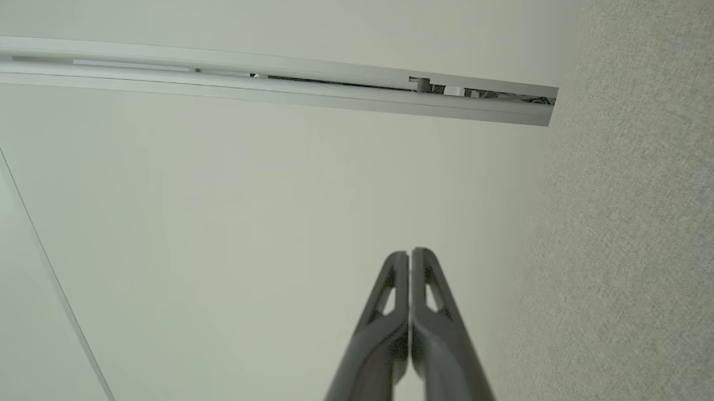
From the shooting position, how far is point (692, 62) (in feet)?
0.582

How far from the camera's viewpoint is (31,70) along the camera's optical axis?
0.738 meters

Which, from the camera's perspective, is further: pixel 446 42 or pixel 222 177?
pixel 222 177

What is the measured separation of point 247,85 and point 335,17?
18.6 centimetres

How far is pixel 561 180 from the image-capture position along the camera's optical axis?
32.0cm

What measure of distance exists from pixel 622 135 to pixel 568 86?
0.133 meters

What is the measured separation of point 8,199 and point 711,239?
112.0cm

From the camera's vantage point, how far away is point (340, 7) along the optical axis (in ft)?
2.102

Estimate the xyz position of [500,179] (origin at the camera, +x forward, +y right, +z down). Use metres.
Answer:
(0.726, 0.269, -0.040)

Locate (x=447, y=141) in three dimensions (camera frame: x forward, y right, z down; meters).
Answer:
(0.708, 0.164, -0.106)

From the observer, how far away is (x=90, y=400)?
118.9cm

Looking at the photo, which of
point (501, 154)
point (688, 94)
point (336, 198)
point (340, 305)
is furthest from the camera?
point (340, 305)

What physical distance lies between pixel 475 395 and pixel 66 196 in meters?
1.000

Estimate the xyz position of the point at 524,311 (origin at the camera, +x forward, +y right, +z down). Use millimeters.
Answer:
(365, 163, 108)

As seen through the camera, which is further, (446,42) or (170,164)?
(170,164)

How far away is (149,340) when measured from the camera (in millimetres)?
1036

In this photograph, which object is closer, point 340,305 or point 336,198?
point 336,198

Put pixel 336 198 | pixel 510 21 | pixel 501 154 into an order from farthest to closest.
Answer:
pixel 336 198 → pixel 501 154 → pixel 510 21

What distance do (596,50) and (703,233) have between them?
190 millimetres

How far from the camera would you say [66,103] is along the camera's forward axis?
0.768m

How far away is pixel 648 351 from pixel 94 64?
0.862 meters

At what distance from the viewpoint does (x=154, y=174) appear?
0.812 meters

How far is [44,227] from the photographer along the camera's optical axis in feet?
2.976
